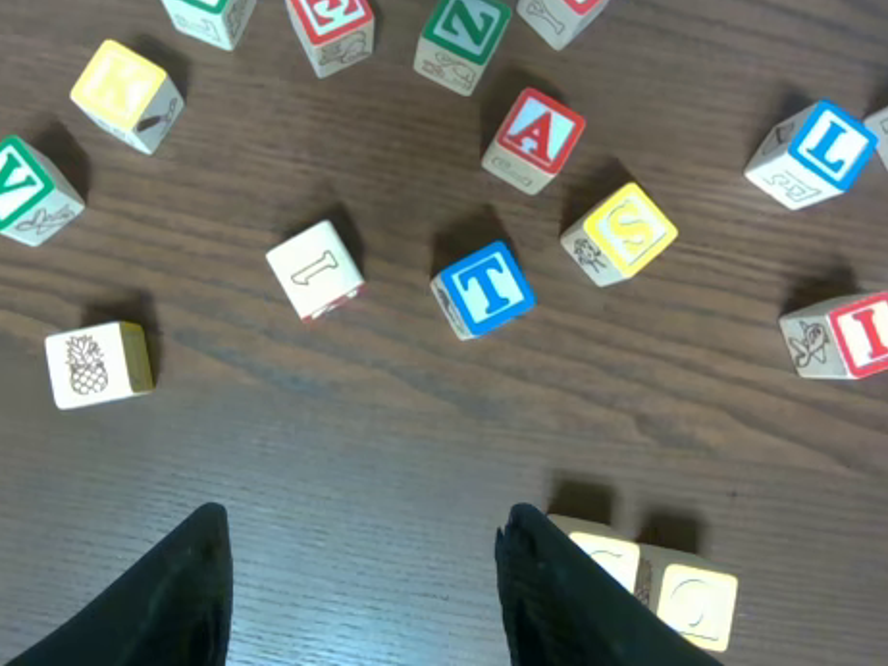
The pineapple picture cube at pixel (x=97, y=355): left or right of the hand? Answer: left
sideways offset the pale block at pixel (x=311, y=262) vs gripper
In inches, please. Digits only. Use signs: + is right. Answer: -0.8
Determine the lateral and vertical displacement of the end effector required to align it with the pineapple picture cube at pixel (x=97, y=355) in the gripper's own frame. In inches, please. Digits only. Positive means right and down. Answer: [-4.1, 1.9]
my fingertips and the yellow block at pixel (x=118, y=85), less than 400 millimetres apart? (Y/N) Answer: Y
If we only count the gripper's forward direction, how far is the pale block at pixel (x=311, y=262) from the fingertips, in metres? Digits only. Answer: 0.165
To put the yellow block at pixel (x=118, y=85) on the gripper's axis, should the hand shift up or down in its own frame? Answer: up
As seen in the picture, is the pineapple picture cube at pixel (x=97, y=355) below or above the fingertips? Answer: above
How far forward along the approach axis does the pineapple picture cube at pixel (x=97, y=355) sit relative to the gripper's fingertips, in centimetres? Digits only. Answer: 14.5
